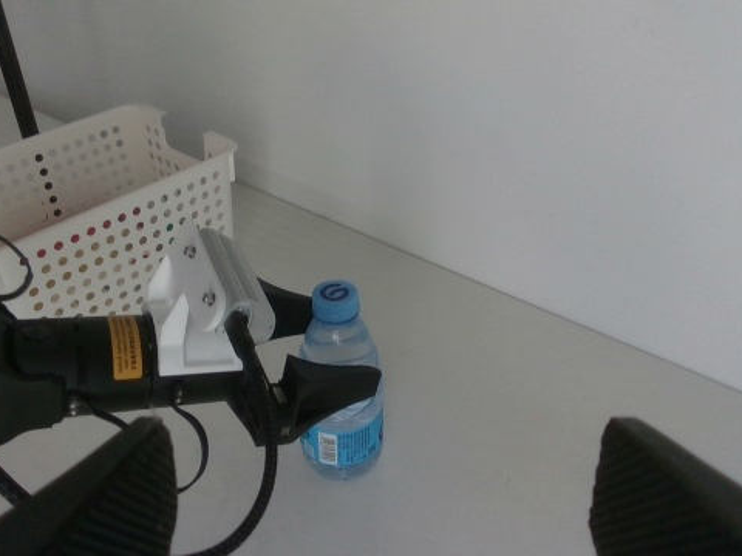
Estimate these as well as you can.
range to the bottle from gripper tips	38.5 centimeters
